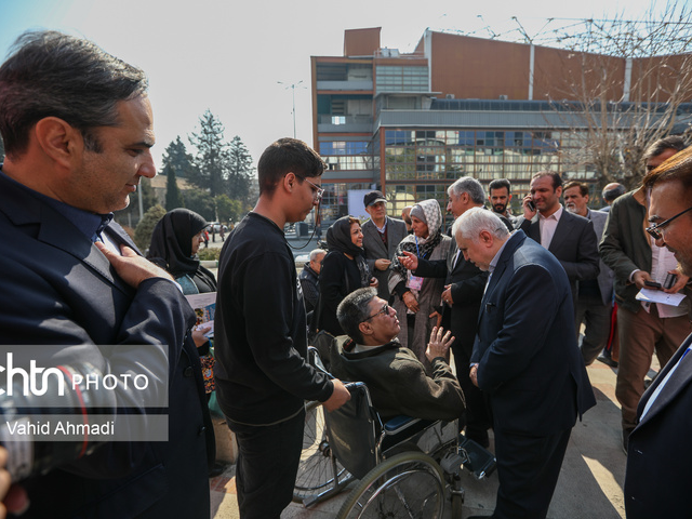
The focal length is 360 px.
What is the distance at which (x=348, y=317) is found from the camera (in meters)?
2.31

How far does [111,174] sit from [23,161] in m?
0.18

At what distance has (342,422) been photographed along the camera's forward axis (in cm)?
207

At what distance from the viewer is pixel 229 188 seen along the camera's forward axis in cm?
6259

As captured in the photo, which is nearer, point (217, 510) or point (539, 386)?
point (539, 386)

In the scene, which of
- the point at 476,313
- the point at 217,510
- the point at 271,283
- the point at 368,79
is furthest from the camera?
the point at 368,79

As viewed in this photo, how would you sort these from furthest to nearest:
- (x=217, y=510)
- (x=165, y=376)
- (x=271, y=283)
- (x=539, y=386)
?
(x=217, y=510)
(x=539, y=386)
(x=271, y=283)
(x=165, y=376)

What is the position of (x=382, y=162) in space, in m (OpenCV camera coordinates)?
(3.69, -9.75, 36.29)

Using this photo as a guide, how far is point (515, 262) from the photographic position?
199 cm

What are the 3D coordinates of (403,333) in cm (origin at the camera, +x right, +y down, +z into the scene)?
(67, 85, 412)

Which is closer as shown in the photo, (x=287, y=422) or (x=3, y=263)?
(x=3, y=263)

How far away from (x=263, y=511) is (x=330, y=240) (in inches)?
101

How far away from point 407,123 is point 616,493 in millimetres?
36532

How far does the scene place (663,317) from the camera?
8.95ft

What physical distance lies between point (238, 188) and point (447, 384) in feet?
215

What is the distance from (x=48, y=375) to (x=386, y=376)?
1584mm

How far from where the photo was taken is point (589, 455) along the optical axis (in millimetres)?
2855

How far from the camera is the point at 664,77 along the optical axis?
837cm

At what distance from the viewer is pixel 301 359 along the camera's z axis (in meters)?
1.62

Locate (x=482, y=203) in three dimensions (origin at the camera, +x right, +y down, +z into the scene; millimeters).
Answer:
(1328, -540, 3453)

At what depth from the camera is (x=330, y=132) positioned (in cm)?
4500

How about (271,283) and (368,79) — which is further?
(368,79)

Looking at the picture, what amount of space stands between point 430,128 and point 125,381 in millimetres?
38199
